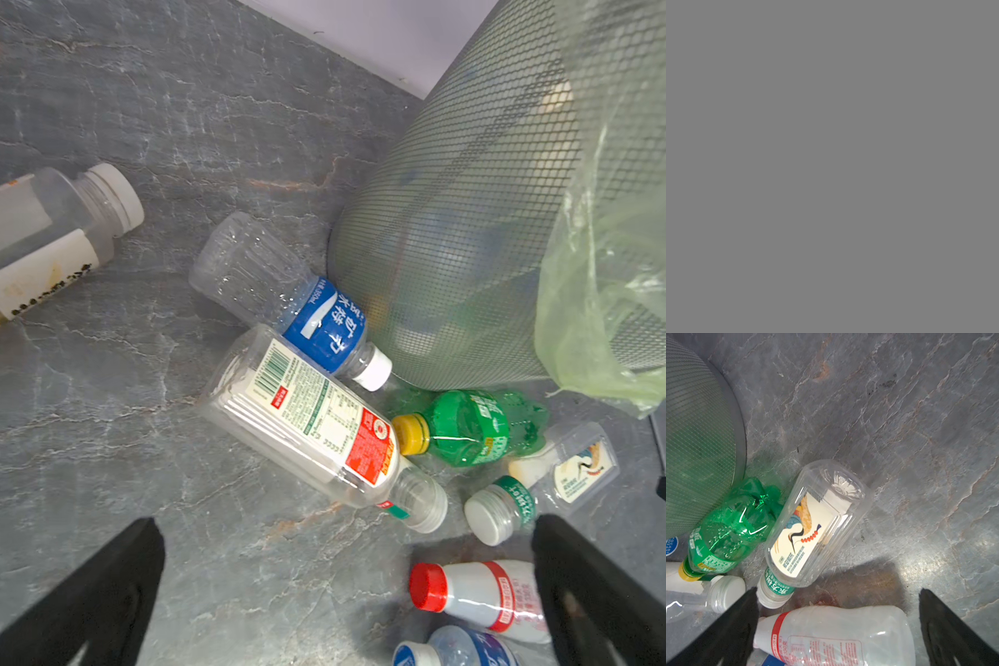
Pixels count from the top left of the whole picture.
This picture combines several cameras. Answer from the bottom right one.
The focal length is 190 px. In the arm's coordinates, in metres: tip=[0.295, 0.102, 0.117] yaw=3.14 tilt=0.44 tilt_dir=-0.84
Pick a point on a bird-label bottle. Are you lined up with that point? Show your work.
Bird-label bottle: at (814, 526)
Where the gripper would land: (873, 532)
Error right in the image ≈ -0.037 m
Error up in the image ≈ 0.022 m
Image right, in the arm's axes = (cos(yaw), sin(yaw)) = (cos(3.14), sin(3.14)) = (-1.000, 0.002)
Image up, in the arm's axes = (-sin(yaw), cos(yaw)) = (-0.002, -1.000)
Move = error right · image right + error up · image up = -0.037 · (-1.000, 0.002) + 0.022 · (-0.002, -1.000) = (0.037, -0.022) m
New position = tip + move = (0.295, 0.102) + (0.037, -0.022) = (0.332, 0.080) m
Length of the move = √(0.037² + (-0.022)²) = 0.043 m
Lined up (within 0.02 m)? 0.043 ≥ 0.02, so no
